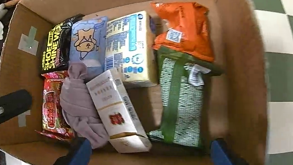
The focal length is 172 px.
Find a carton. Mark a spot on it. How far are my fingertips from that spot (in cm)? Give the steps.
Where the fingertips would meet: at (151, 141), depth ≈ 12.9 cm
Carton: at (121, 113), depth ≈ 19.9 cm
Forward = object depth - fingertip depth = 19.9 - 12.9 = 7.0 cm
Right of the fingertips ≈ -3.4 cm
Down from the fingertips ≈ -1.4 cm
Straight-line distance = sqrt(forward^2 + right^2 + down^2) = sqrt(7.0^2 + (-3.4)^2 + (-1.4)^2) = 7.9 cm
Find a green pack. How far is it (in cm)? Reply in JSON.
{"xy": [179, 104], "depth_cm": 17.4}
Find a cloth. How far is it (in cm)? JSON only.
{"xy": [82, 104], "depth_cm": 21.7}
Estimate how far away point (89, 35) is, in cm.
24.0
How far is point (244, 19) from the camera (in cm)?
12.9
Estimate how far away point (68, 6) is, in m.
0.251
